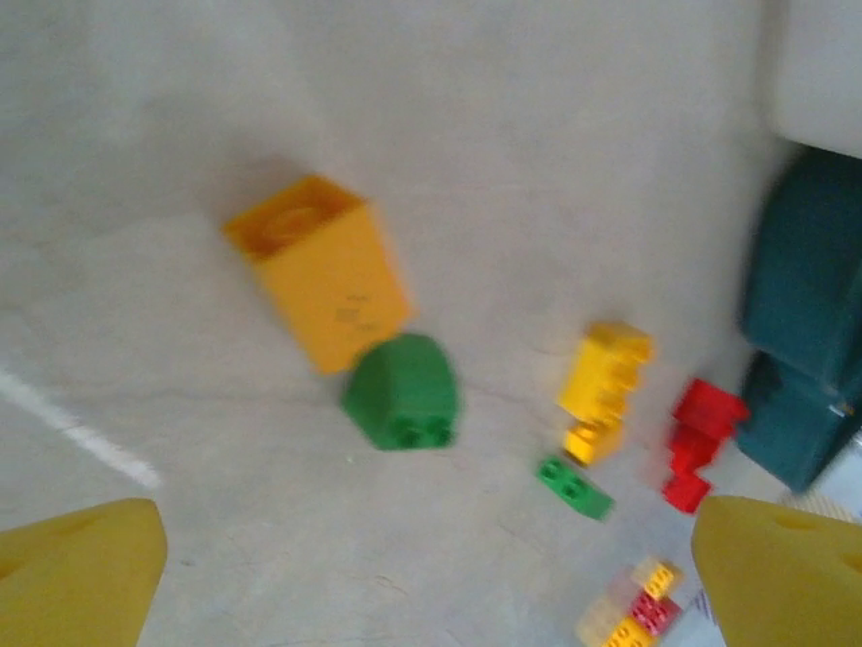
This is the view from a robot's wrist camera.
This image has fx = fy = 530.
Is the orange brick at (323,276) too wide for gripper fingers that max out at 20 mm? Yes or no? yes
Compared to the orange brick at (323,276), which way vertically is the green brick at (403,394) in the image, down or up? down
